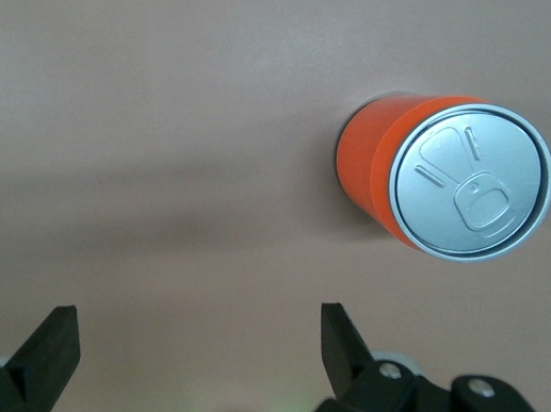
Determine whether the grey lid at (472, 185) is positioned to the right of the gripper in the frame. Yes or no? Yes.
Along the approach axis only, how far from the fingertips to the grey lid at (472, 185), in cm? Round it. Approx. 25 cm.
